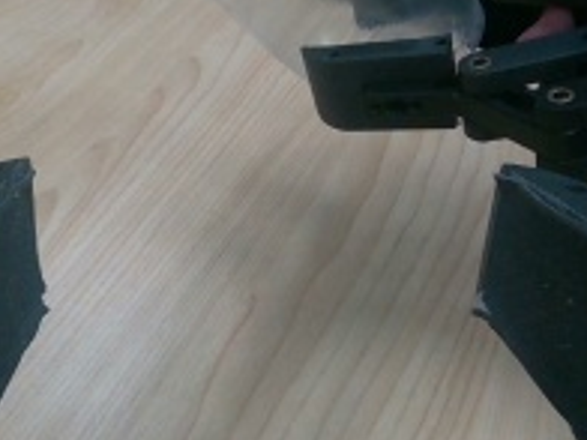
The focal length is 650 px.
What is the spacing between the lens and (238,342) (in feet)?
0.746

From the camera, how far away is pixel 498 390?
23.6 cm

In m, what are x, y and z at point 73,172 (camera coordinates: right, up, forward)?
(-0.094, 0.020, 0.266)

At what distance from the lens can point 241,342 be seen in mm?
228

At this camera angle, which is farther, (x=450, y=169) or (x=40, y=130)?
(x=450, y=169)

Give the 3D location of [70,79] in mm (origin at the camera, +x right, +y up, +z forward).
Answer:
(-111, 70, 307)

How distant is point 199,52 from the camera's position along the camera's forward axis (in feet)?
1.112

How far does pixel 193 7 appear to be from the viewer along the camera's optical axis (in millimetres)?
368

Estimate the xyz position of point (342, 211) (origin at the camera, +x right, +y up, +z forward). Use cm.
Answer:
(2.0, 0.4, 28.0)

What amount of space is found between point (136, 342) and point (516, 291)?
150 mm

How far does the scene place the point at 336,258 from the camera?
10.30 inches

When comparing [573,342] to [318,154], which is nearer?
[573,342]

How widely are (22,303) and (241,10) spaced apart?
10.0 centimetres

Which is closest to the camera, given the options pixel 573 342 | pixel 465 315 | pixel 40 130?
pixel 573 342

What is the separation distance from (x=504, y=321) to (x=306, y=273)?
6.02 inches

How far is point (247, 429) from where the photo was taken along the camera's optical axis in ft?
0.681

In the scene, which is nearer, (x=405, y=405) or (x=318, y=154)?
(x=405, y=405)

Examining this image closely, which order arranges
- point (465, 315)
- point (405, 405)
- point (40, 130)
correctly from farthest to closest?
point (40, 130) > point (465, 315) > point (405, 405)

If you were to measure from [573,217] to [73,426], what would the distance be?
0.534ft

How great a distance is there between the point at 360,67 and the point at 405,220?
126mm

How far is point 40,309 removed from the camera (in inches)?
3.99

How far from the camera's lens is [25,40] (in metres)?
0.321

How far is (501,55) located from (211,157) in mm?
157
